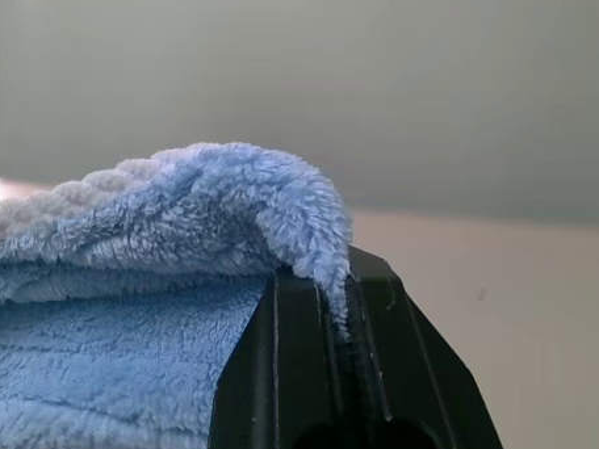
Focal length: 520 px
> does pixel 279,183 exceed 50 mm in distance from the camera
Format: JSON
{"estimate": true}
> Report the depth value at pixel 133,405. [mm] Format: JSON
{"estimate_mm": 98}
> Estimate the distance between the camera and pixel 455,357. [mm] Format: JSON
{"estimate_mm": 69}
> Quick one: depth of pixel 192,188? [mm] Format: JSON
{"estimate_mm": 89}
